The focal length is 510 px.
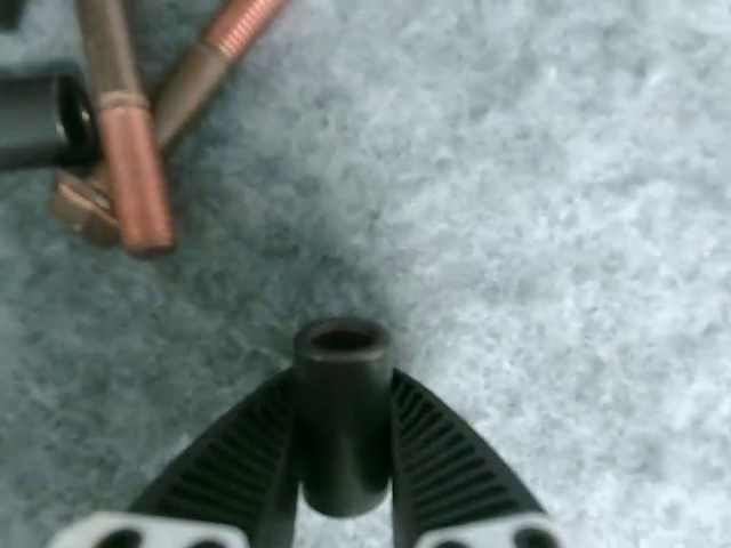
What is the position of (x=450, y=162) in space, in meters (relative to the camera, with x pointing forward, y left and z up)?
(0.119, -0.016, 0.026)

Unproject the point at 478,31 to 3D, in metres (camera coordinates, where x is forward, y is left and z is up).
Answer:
(0.119, -0.023, 0.056)

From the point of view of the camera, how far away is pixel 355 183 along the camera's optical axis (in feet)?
0.383

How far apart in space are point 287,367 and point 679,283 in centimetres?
9.6

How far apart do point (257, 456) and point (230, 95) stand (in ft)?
0.248

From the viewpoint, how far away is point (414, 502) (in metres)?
0.081

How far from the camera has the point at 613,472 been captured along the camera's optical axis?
0.411 ft

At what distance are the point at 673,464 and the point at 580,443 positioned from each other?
0.98 inches

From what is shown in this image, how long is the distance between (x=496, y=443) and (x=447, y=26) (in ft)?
0.320

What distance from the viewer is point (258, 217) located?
0.114 meters

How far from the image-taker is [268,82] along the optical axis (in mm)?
114

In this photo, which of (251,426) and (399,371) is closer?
(251,426)

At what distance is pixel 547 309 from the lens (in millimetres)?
123

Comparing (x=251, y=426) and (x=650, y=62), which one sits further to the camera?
(x=650, y=62)

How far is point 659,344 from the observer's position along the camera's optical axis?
126mm

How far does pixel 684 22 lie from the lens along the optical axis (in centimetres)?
12.6

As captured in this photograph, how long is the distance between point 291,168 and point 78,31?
0.053 meters

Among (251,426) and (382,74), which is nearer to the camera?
(251,426)

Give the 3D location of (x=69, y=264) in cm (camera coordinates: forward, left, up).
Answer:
(11.0, 6.6, 0.2)

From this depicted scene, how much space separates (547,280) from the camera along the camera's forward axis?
122 mm

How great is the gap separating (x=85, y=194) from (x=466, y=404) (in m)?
0.092
